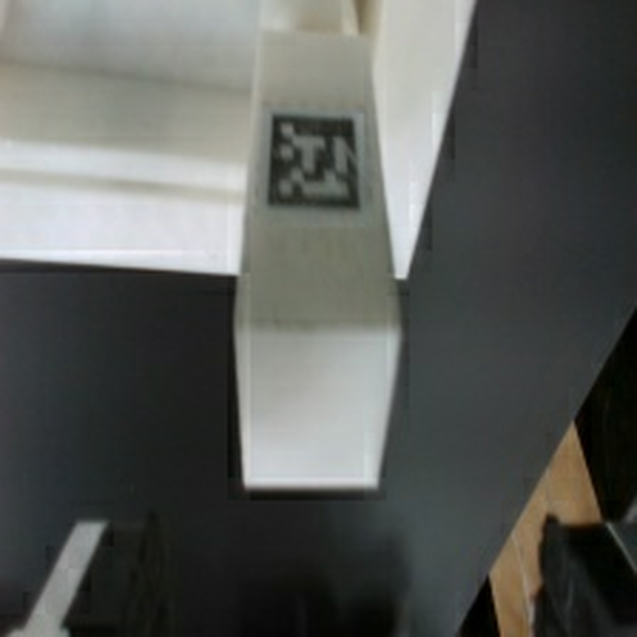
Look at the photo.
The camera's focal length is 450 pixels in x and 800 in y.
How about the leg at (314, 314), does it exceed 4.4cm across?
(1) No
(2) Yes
(1) No
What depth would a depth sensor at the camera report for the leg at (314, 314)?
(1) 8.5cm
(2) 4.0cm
(1) 8.5cm
